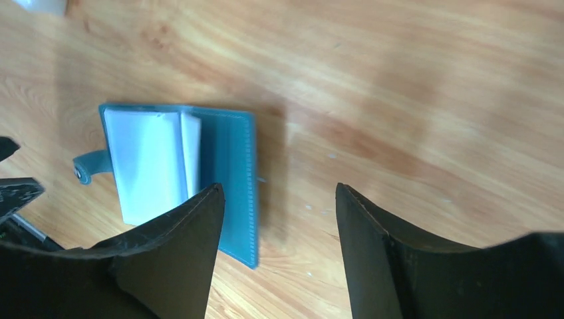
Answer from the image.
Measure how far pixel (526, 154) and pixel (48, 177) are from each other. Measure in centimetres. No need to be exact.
40

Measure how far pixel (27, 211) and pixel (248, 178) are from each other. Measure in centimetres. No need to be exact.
33

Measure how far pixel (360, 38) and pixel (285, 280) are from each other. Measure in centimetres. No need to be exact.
18

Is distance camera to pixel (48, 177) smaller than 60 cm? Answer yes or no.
yes

